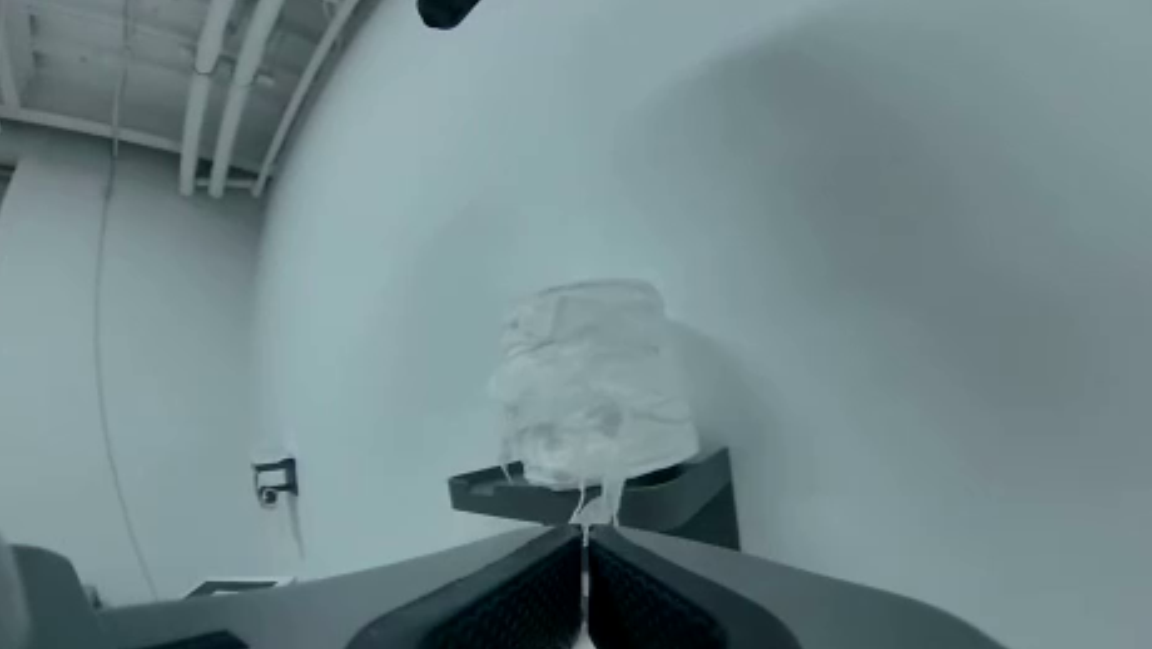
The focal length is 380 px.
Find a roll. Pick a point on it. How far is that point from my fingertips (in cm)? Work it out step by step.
Where the fingertips would meet: pixel (575, 513), depth: about 10.7 cm
Roll: pixel (594, 377), depth: about 17.8 cm
Forward = object depth - fingertip depth = 17.8 - 10.7 = 7.1 cm
Right of the fingertips: about 0.5 cm
Down from the fingertips: about -3.3 cm
Distance = sqrt(forward^2 + right^2 + down^2) = sqrt(7.1^2 + 0.5^2 + (-3.3)^2) = 7.8 cm
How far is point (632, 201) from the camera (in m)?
0.277
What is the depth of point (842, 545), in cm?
17.9
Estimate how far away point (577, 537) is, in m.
0.100
